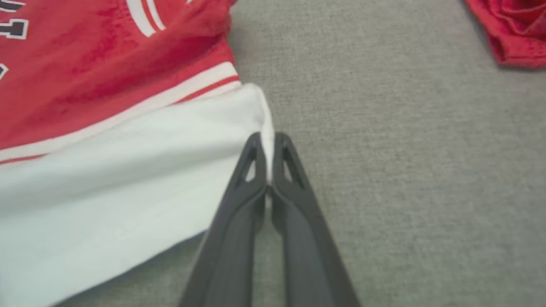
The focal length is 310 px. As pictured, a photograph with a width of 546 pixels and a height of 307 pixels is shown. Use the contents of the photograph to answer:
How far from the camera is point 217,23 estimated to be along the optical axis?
14.7cm

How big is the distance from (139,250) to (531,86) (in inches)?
7.44

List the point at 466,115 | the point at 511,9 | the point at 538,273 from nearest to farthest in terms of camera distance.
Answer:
the point at 538,273 < the point at 466,115 < the point at 511,9

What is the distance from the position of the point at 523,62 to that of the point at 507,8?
0.128 feet

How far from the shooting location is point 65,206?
122mm

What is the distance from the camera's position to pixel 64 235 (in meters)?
0.120

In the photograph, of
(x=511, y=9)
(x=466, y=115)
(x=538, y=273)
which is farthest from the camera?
(x=511, y=9)

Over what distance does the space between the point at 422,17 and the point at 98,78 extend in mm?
183

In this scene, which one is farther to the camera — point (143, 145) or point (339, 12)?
point (339, 12)

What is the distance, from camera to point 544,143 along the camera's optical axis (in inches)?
5.06

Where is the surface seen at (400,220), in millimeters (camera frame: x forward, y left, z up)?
(119, -48, -25)

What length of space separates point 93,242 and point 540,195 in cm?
17.3

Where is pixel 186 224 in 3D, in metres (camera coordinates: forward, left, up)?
(0.120, 0.033, -0.027)

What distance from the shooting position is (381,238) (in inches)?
4.59

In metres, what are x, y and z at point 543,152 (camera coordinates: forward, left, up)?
(0.127, -0.113, 0.000)

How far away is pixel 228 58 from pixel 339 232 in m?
0.097

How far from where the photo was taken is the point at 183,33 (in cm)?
14.5

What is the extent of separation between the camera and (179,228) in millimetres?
120

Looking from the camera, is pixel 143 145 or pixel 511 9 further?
pixel 511 9

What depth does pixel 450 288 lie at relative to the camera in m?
0.108

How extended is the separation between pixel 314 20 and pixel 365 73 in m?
0.055

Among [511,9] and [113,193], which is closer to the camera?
[113,193]

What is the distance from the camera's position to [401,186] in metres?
0.124
